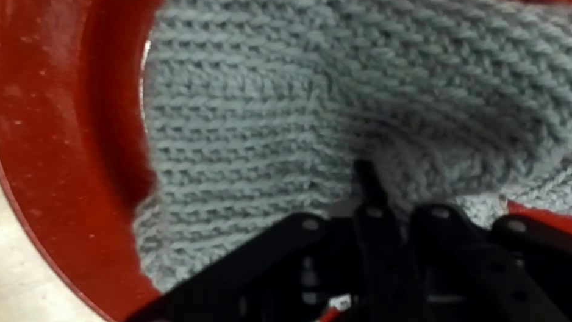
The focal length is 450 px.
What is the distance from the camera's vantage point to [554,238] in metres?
0.113

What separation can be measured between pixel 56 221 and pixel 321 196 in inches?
4.17

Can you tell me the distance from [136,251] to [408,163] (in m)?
0.118

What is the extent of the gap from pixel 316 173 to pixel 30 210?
0.368ft

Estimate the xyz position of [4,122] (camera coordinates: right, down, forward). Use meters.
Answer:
(-0.103, -0.014, 0.168)

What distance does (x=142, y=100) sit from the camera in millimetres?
186

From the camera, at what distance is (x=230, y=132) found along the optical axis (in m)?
0.171

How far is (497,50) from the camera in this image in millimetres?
135

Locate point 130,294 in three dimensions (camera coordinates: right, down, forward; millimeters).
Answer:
(-66, 57, 195)

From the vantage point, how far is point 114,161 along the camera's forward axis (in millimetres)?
188

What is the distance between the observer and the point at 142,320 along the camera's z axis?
0.288ft

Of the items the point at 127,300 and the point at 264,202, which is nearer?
the point at 264,202

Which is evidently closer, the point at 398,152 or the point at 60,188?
the point at 398,152

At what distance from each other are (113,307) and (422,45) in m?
0.161

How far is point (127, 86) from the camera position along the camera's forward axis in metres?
0.184

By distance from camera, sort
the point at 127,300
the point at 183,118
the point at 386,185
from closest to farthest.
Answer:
the point at 386,185 → the point at 183,118 → the point at 127,300

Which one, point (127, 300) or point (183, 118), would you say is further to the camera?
point (127, 300)

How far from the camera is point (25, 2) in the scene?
0.518 ft

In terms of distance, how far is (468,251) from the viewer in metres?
0.101

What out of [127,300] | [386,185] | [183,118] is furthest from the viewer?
[127,300]

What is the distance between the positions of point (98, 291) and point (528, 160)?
172 millimetres

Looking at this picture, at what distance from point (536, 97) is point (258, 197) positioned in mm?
102

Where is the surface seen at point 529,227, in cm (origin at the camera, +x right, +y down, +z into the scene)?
(6.4, 1.7, 11.7)
